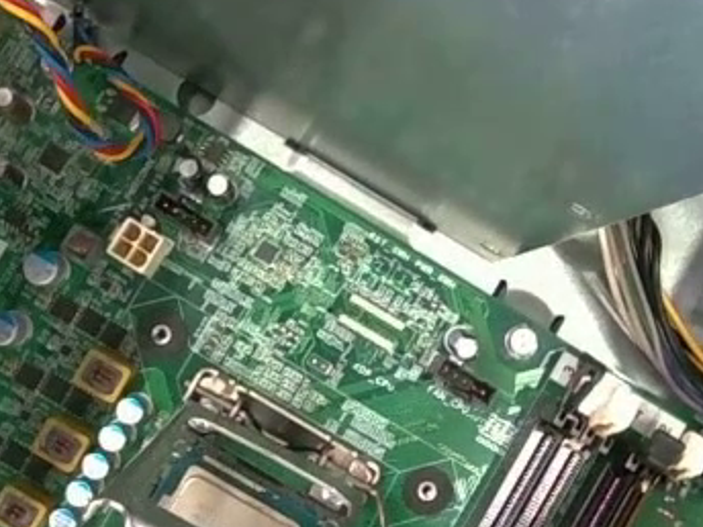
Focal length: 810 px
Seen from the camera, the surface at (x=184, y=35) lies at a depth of 175 millimetres.
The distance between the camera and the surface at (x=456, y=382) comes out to 198 millimetres.
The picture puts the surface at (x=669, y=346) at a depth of 195 millimetres.
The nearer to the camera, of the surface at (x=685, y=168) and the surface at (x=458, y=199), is the surface at (x=685, y=168).
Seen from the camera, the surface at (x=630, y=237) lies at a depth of 192 millimetres.
